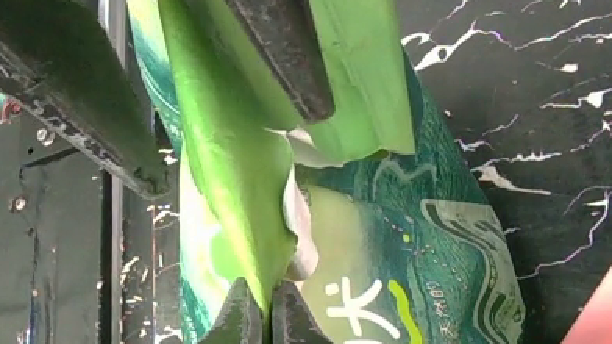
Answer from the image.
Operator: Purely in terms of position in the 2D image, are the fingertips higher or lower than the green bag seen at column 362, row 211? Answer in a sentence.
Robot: In the 2D image, the fingertips appear lower than the green bag seen at column 362, row 211.
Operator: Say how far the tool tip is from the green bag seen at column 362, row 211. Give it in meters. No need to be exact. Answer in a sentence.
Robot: The fingertips are 0.04 m from the green bag.
